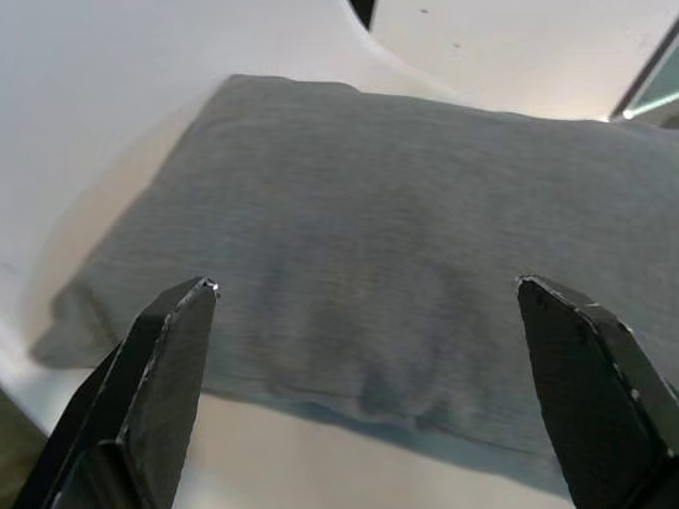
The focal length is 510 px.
Operator: How far away from the viewer does point x=162, y=440 sit?
A) 8.0 cm
B) 12.3 cm
Robot: A)
Operator: How far do you reckon point x=611, y=492 is from point x=572, y=454?
Robot: 1.2 cm
Operator: Is point x=574, y=35 set back farther from the camera than point x=611, y=492?
A) Yes
B) No
Robot: A)
Operator: Point x=112, y=147 is how far from the camera?
A) 19.1 cm
B) 42.9 cm
C) 28.6 cm
D) 64.4 cm
Robot: C)
Operator: Could you figure out which of point x=46, y=330 and point x=627, y=388 is farther away?
A) point x=627, y=388
B) point x=46, y=330
Robot: B)
Operator: I want to know how far point x=572, y=454 is from the camera.
A) 8.8 cm
B) 1.9 cm
C) 4.1 cm
D) 19.0 cm
Robot: A)
